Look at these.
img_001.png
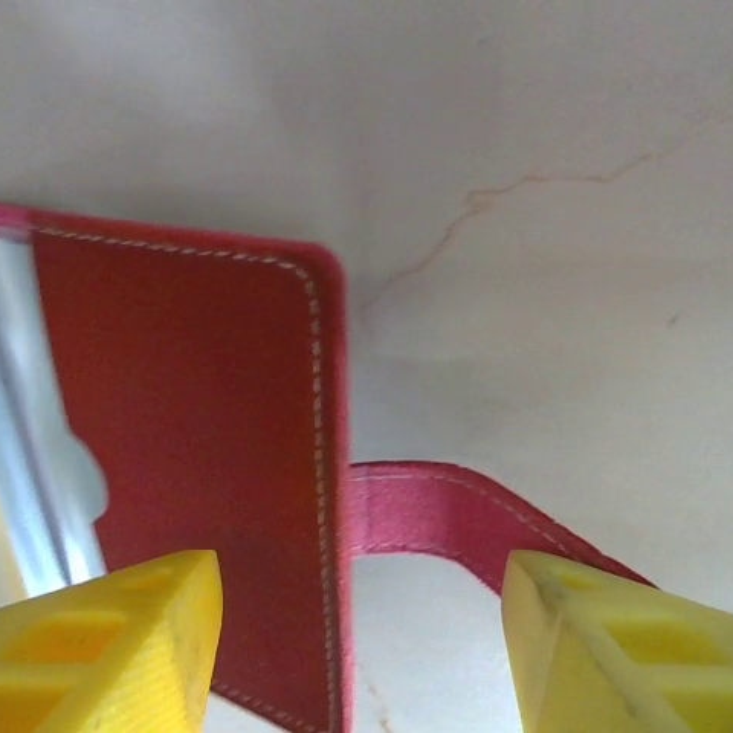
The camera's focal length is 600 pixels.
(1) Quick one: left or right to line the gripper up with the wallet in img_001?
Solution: left
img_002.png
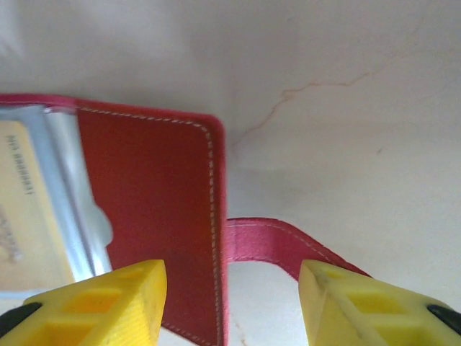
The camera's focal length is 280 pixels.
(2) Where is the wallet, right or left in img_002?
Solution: left
